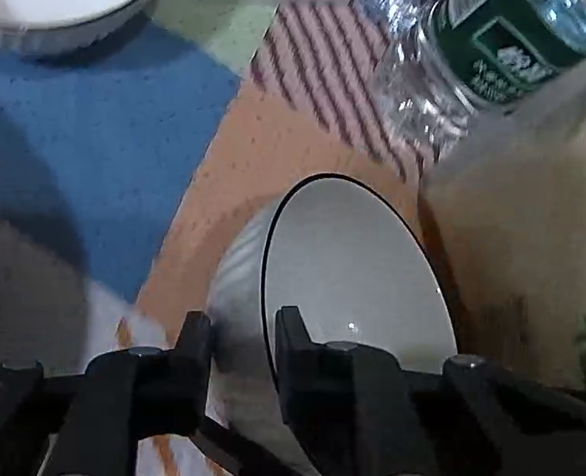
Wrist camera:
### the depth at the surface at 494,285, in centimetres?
24.7

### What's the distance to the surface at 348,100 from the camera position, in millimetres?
297

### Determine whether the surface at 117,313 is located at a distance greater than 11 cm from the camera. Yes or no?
yes

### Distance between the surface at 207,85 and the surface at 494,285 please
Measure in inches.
6.3

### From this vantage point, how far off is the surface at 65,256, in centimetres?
21.8

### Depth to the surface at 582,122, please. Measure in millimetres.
214

